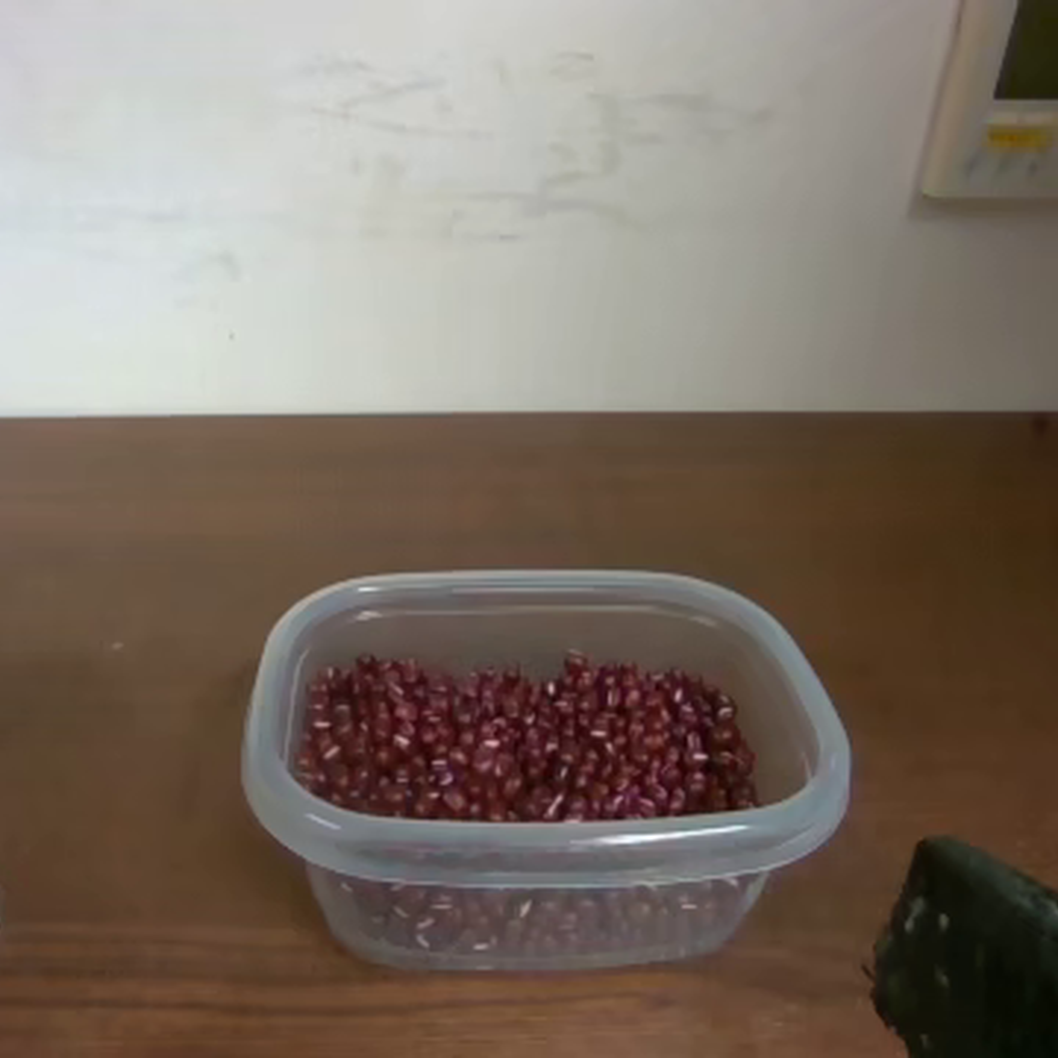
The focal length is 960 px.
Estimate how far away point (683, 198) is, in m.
0.57
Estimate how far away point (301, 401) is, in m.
0.62
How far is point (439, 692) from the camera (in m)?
0.31
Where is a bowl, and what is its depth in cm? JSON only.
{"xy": [633, 891], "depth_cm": 24.3}
